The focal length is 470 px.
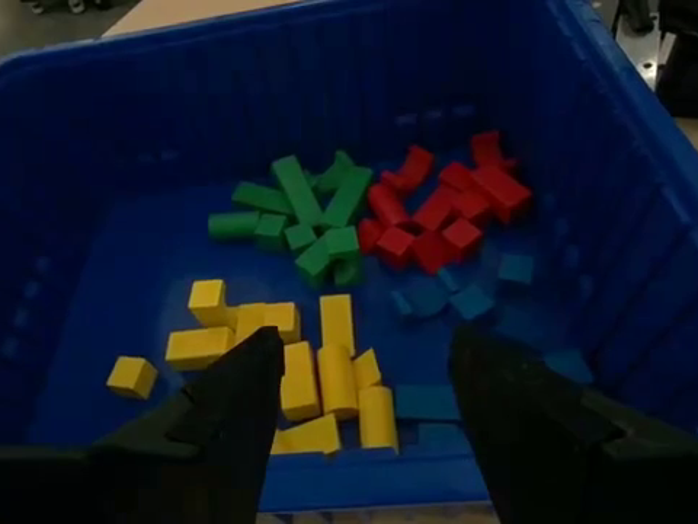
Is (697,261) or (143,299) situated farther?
(143,299)

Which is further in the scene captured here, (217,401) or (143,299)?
(143,299)

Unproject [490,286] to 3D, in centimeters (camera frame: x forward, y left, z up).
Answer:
(44.4, -13.1, -2.2)

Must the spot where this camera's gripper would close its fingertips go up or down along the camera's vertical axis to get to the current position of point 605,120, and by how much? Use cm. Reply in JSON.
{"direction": "up", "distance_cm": 11.6}

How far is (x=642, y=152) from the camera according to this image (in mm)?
288

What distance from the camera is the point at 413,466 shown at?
0.647 feet

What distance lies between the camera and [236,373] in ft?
0.255

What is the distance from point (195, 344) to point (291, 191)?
189 millimetres

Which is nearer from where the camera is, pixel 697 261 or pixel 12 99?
pixel 697 261

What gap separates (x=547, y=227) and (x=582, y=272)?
3.04 inches

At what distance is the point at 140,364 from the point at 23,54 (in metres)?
0.329

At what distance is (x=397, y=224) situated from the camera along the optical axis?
0.477 m

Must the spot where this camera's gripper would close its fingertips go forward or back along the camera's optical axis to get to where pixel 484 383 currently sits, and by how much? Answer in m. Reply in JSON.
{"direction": "back", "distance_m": 0.020}

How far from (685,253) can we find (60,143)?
1.849ft

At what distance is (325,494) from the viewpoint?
0.198 m

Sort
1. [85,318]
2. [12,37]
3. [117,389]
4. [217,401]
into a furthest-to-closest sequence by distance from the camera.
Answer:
[12,37], [85,318], [117,389], [217,401]

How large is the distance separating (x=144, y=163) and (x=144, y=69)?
0.127m

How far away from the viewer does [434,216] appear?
1.564 ft

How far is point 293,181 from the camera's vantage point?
0.513 meters

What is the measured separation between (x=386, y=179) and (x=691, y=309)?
31.0cm

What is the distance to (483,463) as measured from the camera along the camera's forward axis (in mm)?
91

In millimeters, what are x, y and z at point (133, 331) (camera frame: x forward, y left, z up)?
(474, 223, -71)

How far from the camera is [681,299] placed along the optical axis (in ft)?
0.870

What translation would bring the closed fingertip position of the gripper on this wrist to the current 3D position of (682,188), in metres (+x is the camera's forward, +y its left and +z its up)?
(0.154, -0.177, 0.060)

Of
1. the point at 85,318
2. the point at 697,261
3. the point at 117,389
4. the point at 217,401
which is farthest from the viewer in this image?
the point at 85,318

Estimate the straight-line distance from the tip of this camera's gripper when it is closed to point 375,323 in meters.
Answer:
0.338

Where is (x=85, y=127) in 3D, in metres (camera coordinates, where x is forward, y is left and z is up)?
(0.514, 0.297, 0.151)
